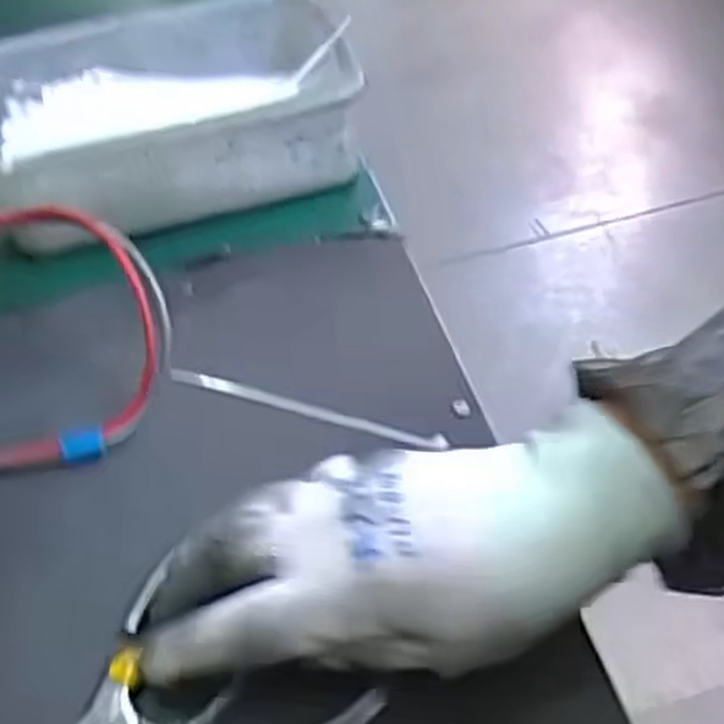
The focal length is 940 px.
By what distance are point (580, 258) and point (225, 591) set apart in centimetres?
141.0

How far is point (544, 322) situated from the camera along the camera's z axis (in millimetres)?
1551

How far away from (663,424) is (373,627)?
0.371ft

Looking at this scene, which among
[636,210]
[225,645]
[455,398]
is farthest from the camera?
[636,210]

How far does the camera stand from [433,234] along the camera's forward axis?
6.560 ft

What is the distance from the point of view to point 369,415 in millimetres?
427

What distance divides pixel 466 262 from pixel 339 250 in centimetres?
115.7

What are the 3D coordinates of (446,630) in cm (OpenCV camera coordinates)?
(2.7, 8.4, 29.3)

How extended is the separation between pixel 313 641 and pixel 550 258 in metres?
1.406

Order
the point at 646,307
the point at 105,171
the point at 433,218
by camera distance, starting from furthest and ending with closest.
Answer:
the point at 433,218, the point at 646,307, the point at 105,171

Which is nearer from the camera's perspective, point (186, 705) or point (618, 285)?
point (186, 705)

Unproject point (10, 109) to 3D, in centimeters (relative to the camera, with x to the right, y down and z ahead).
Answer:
(-22.5, -16.2, 60.2)

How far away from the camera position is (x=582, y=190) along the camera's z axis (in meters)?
1.760

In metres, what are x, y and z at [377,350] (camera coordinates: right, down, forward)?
(0.008, -0.006, 0.463)

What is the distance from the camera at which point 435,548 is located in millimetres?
294

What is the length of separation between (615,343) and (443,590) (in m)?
1.238

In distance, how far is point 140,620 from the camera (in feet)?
1.166

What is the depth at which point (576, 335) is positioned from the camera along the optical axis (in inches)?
59.92

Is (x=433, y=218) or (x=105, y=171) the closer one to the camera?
(x=105, y=171)

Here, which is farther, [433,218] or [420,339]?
[433,218]

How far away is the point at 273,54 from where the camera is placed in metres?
0.621

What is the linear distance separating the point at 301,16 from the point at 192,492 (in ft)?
1.055

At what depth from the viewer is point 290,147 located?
1.735 ft
